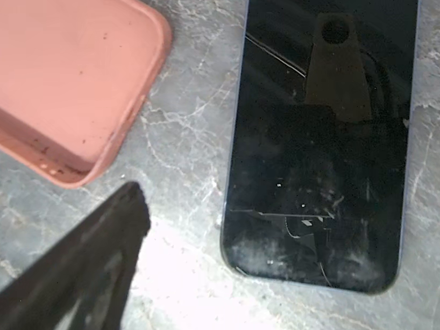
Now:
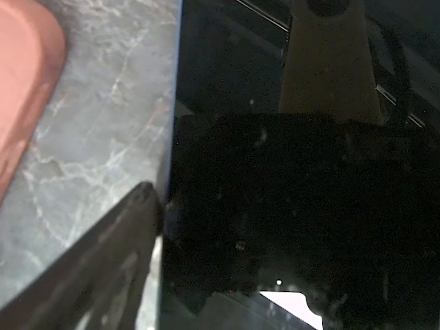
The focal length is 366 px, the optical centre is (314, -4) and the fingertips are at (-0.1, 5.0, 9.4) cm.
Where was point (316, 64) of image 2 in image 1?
[328, 75]
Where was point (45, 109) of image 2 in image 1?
[157, 77]
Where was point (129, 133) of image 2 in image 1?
[208, 94]
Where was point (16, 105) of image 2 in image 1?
[144, 74]
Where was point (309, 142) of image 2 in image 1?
[322, 124]
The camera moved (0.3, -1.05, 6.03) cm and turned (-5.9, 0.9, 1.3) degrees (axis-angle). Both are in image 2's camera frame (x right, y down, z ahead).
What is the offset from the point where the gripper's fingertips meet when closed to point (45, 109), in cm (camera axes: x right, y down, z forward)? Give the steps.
Match in image 1: (157, 77)
Lens distortion: small
Corrected for the turn = (157, 77) rotated by (5.9, -0.9, -1.3) degrees = (154, 42)
Shift in x = 154 - 45 = 109 px
Pixels from centre = 154 - 314 = -160 px
Depth = (focal length * move right - pixels from centre * move ahead) / shift = (366 * 0.3 - (-160) * 6.03) / 109 = (109.8 - (-964.8)) / 109 = 1074.6 / 109 = 9.9 cm
Right of the camera ~ -7.3 cm
Down from the camera ~ 2.9 cm
Offset = (right, down, depth) - fingertips = (-7.3, 2.9, 9.9) - (-0.1, 5.0, 9.4) = (-7.2, -2.1, 0.5) cm
Between the fingers? no
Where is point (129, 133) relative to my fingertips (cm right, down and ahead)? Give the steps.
Match in image 1: (208, 94)
Lens distortion: small
Corrected for the turn = (208, 94) rotated by (5.9, -0.9, -1.3) degrees = (206, 57)
Shift in x = 206 - 129 = 77 px
Pixels from centre = 206 - 314 = -108 px
Depth = (focal length * move right - pixels from centre * move ahead) / shift = (366 * 0.3 - (-108) * 6.03) / 77 = (109.8 - (-651.24)) / 77 = 761.04 / 77 = 9.9 cm
Right of the camera ~ -5.0 cm
Down from the camera ~ 3.5 cm
Offset = (right, down, depth) - fingertips = (-5.0, 3.5, 9.9) - (-0.1, 5.0, 9.4) = (-4.9, -1.5, 0.5) cm
Between the fingers? maybe
